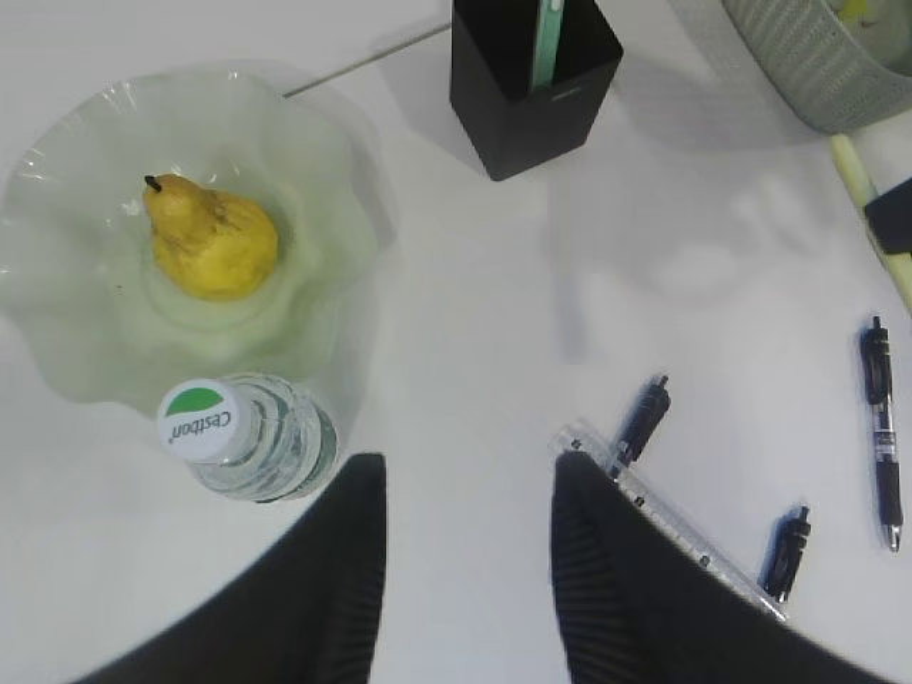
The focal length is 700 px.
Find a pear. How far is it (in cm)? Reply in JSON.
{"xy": [214, 235], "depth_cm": 39.8}
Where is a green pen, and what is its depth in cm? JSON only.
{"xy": [543, 49], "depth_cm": 43.2}
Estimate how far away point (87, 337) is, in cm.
42.1
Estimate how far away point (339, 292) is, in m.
0.43
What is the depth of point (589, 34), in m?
0.41
